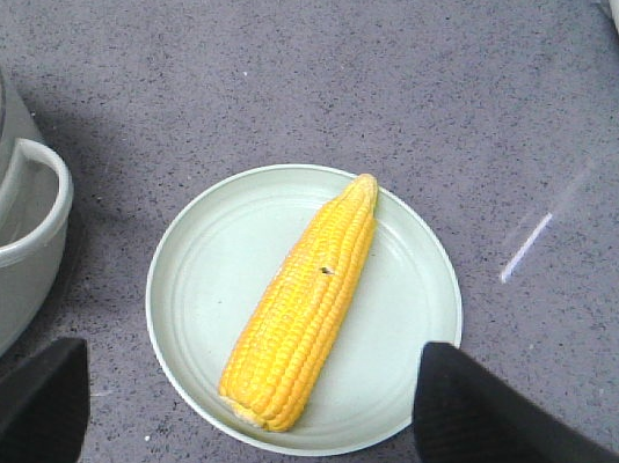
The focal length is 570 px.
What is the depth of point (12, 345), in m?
0.364
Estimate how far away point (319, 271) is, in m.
0.338
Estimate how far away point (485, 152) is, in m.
0.455
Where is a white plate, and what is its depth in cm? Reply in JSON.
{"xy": [223, 250], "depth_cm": 39.1}
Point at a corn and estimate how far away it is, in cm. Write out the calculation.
Location: (284, 344)
Edge pixels: (272, 282), (345, 315)
Size in pixels = √((345 − 272)² + (315 − 282)²) = 80 px
Physical size ≈ 4.7 cm
Distance = focal length × physical size ÷ size in pixels = 570 × 4.7 ÷ 80 = 33.5 cm
